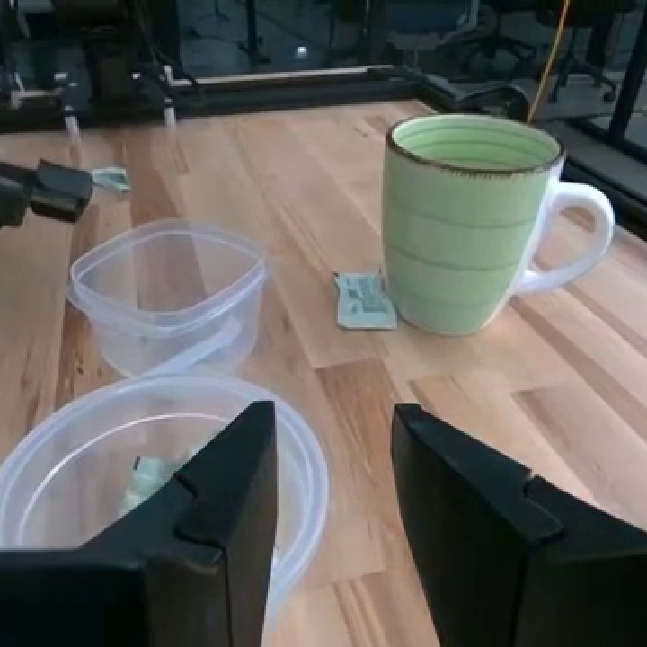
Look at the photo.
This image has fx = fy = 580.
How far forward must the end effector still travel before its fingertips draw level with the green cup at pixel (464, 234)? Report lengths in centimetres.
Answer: approximately 18.2 centimetres
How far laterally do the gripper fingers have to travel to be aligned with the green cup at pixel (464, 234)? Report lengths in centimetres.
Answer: right by 7.4 centimetres
